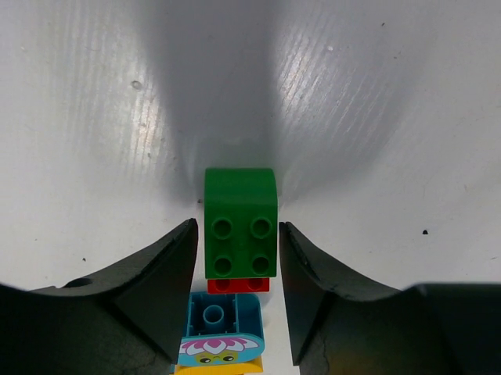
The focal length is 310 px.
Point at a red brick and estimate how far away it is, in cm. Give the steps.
Position in the image: (239, 284)
Endpoints: (207, 287), (269, 284)
Size in the image = √((269 - 207)² + (287 - 284)²) = 62 px
True size ≈ 3.0 cm
Depth = focal length × true size / size in the image = 310 × 3.0 / 62 = 15.0 cm
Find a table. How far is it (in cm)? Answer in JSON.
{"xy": [352, 117], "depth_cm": 13.2}
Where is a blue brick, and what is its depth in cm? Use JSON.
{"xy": [219, 316], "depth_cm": 19.4}
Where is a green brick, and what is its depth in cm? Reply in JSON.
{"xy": [240, 223], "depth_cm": 12.8}
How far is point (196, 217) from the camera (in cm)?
16.1
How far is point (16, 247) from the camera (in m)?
0.166
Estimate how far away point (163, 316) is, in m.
0.097
